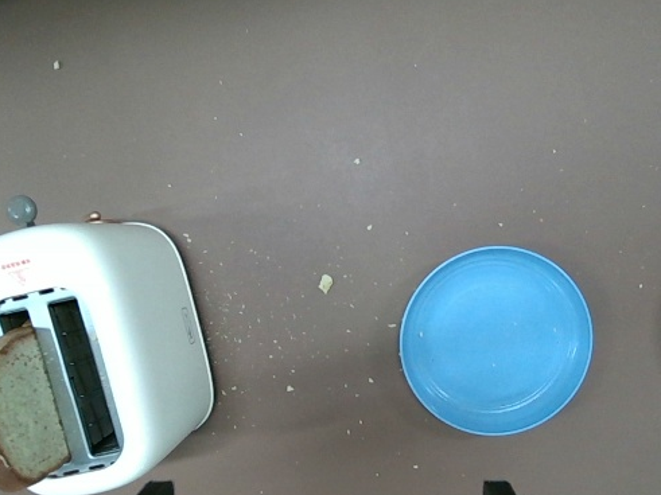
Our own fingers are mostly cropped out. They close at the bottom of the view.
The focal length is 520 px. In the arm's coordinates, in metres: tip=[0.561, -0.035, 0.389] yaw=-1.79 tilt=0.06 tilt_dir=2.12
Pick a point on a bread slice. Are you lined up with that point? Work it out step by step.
Bread slice: at (2, 397)
Spot straight below the gripper: (371, 303)
Error right in the image ≈ -0.249 m
Error up in the image ≈ -0.029 m
Image right, in the arm's axes = (cos(yaw), sin(yaw)) = (cos(-1.79), sin(-1.79)) = (-0.217, -0.976)
Image up, in the arm's axes = (-sin(yaw), cos(yaw)) = (0.976, -0.217)
Move = error right · image right + error up · image up = -0.249 · (-0.217, -0.976) + (-0.029) · (0.976, -0.217) = (0.026, 0.249) m
New position = tip + move = (0.561, -0.035) + (0.026, 0.249) = (0.587, 0.214) m
Distance to move = √(0.026² + 0.249²) = 0.250 m
Lined up (within 0.02 m)? 0.250 ≥ 0.02, so no
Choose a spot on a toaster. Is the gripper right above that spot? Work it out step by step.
Toaster: at (100, 288)
Spot straight below the gripper: (371, 303)
Error right in the image ≈ -0.204 m
Error up in the image ≈ 0.039 m
Image right, in the arm's axes = (cos(yaw), sin(yaw)) = (cos(-1.79), sin(-1.79)) = (-0.217, -0.976)
Image up, in the arm's axes = (-sin(yaw), cos(yaw)) = (0.976, -0.217)
Move = error right · image right + error up · image up = -0.204 · (-0.217, -0.976) + 0.039 · (0.976, -0.217) = (0.082, 0.191) m
New position = tip + move = (0.561, -0.035) + (0.082, 0.191) = (0.643, 0.156) m
Distance to move = √(0.082² + 0.191²) = 0.208 m
Lined up (within 0.02 m)? 0.208 ≥ 0.02, so no
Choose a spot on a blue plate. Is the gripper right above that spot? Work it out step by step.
Blue plate: at (496, 326)
Spot straight below the gripper: (371, 303)
Error right in the image ≈ 0.132 m
Error up in the image ≈ -0.026 m
Image right, in the arm's axes = (cos(yaw), sin(yaw)) = (cos(-1.79), sin(-1.79)) = (-0.217, -0.976)
Image up, in the arm's axes = (-sin(yaw), cos(yaw)) = (0.976, -0.217)
Move = error right · image right + error up · image up = 0.132 · (-0.217, -0.976) + (-0.026) · (0.976, -0.217) = (-0.054, -0.123) m
New position = tip + move = (0.561, -0.035) + (-0.054, -0.123) = (0.507, -0.158) m
Distance to move = √((-0.054)² + (-0.123)²) = 0.134 m
Lined up (within 0.02 m)? 0.134 ≥ 0.02, so no
